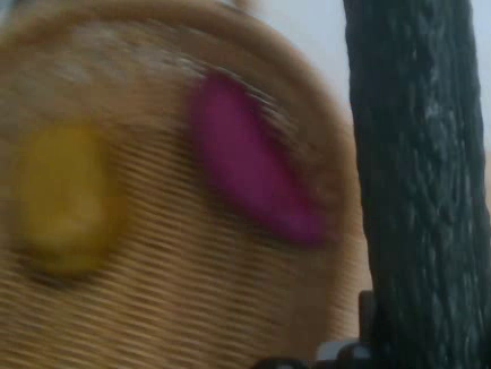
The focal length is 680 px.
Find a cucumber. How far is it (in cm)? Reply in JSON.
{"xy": [420, 170], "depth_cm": 13.9}
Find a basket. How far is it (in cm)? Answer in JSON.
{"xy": [148, 317], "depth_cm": 37.9}
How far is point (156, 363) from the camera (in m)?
0.369
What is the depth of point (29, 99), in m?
0.413
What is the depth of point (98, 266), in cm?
36.8
